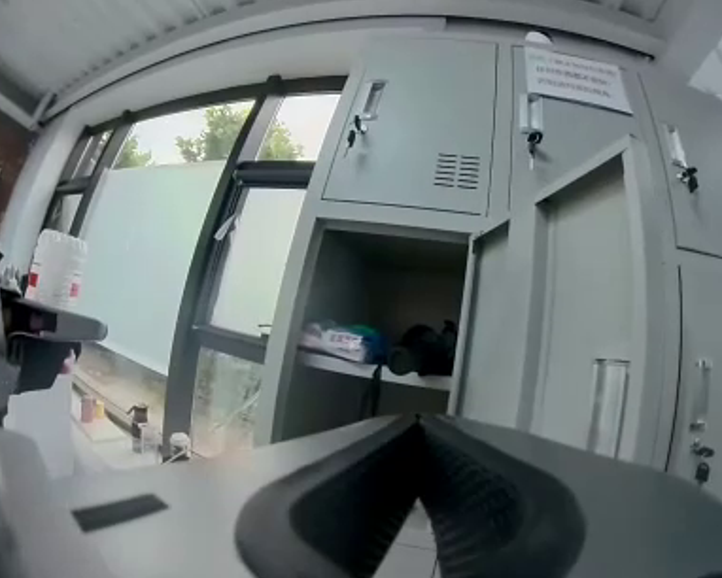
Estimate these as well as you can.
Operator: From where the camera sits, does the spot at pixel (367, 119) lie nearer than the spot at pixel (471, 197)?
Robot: No
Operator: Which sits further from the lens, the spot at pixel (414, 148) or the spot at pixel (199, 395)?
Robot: spot at pixel (199, 395)
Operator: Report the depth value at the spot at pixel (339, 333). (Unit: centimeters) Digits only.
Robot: 44.3
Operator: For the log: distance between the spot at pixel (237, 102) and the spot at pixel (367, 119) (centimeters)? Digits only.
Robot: 170.5
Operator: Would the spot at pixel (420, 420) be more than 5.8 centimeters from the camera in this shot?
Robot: Yes
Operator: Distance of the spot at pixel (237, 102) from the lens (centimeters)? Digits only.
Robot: 163.6
